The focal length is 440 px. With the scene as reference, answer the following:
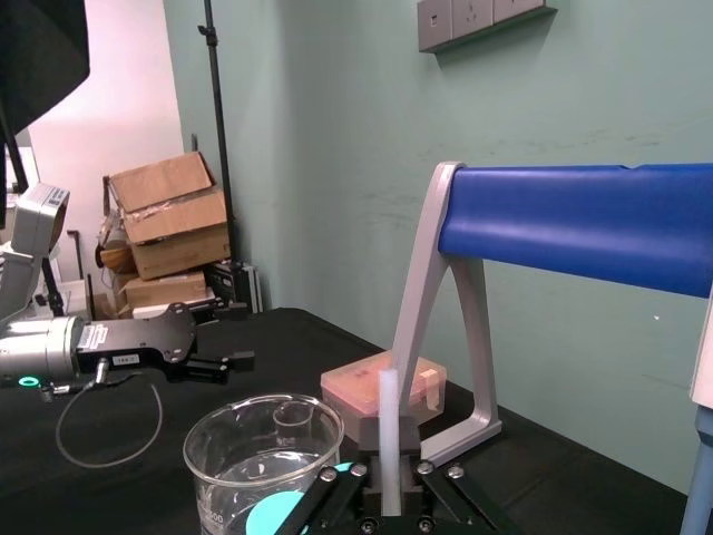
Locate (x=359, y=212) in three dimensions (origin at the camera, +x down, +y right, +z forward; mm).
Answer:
(-162, -4, 1144)

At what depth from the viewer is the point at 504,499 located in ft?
1.189

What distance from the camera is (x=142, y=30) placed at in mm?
2252

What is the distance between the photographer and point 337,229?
4.100 ft

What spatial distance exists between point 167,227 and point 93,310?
981mm

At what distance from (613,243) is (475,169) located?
0.120 metres

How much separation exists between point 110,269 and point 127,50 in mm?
1148

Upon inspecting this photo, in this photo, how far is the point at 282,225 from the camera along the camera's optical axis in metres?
1.550

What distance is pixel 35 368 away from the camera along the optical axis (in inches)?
14.07

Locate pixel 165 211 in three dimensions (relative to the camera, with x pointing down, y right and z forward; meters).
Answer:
(-0.246, -0.759, 1.698)

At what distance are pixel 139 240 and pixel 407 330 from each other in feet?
5.171

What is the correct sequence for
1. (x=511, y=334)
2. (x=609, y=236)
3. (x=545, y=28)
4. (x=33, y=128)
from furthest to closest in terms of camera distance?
(x=33, y=128)
(x=511, y=334)
(x=545, y=28)
(x=609, y=236)

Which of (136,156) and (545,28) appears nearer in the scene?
(545,28)

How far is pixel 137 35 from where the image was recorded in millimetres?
2247

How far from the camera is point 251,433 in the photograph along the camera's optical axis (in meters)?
0.306

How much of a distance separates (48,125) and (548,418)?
8.304ft

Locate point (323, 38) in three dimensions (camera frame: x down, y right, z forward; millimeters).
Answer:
(-612, -96, 1129)

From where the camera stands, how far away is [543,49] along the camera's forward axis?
0.661m

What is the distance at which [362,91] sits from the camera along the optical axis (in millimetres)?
1039

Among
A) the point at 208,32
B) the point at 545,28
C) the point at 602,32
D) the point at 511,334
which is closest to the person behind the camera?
the point at 602,32

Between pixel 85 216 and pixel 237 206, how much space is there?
102.5 centimetres

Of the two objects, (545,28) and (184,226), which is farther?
(184,226)

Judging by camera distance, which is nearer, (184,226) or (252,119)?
(252,119)
